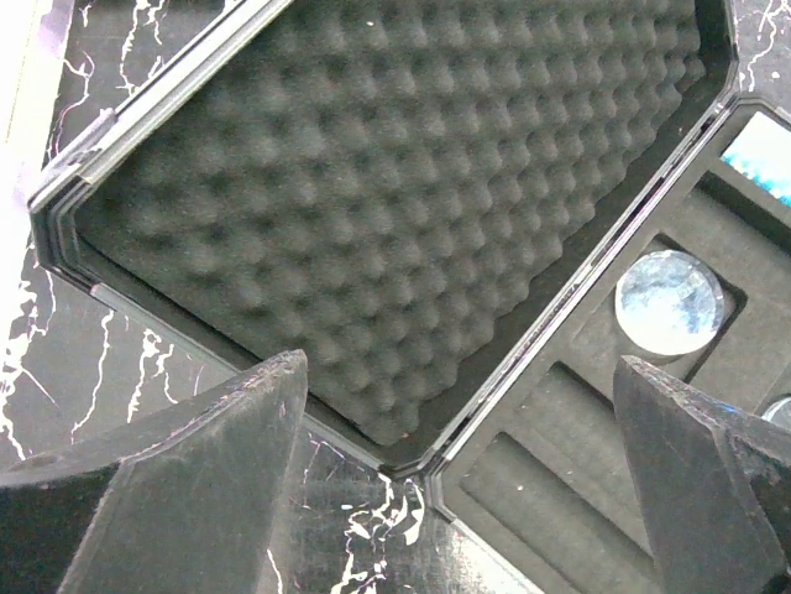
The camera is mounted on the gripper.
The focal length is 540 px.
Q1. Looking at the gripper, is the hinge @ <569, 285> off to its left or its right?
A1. Confirmed: right.

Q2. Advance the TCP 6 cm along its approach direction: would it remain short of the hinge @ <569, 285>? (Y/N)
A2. Y.

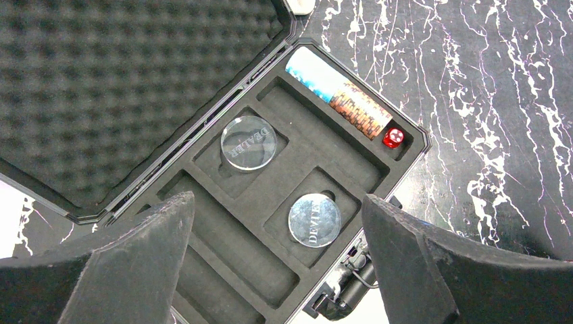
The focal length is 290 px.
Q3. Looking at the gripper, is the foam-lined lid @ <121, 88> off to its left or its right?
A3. Confirmed: left.

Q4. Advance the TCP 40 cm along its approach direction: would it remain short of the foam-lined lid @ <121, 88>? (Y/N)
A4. N.

